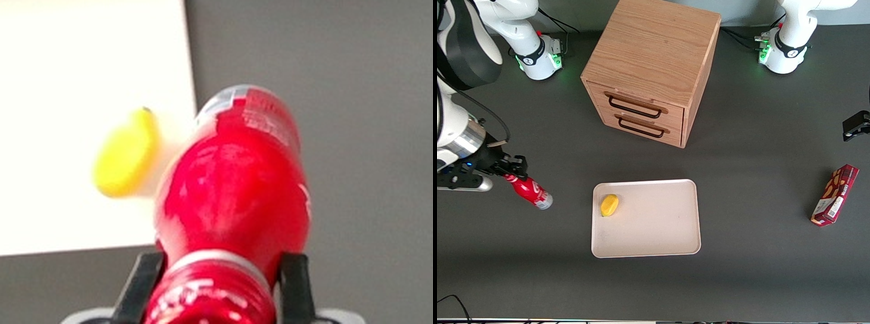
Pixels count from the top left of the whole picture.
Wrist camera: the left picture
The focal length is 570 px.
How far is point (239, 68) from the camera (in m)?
0.51
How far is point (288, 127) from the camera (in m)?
0.21
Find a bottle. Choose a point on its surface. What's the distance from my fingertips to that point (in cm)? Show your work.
Where the fingertips would meet: at (215, 285), depth ≈ 15.5 cm
Bottle: at (230, 193), depth ≈ 14.8 cm
Forward = object depth - fingertip depth = 14.8 - 15.5 = -0.7 cm
Right of the fingertips ≈ 0.4 cm
Down from the fingertips ≈ -2.6 cm
Total distance = √(forward² + right² + down²) = √((-0.7)² + 0.4² + (-2.6)²) = 2.7 cm
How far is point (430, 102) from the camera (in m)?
0.49
